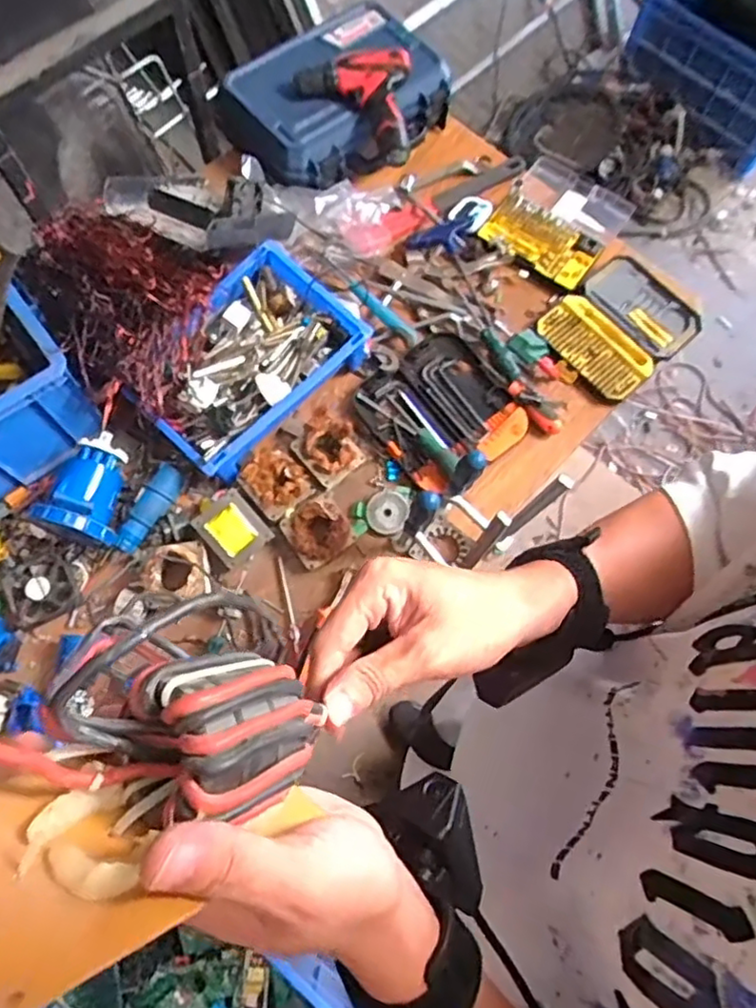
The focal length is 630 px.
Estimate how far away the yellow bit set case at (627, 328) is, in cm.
103.0
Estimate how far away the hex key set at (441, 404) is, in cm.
95.4
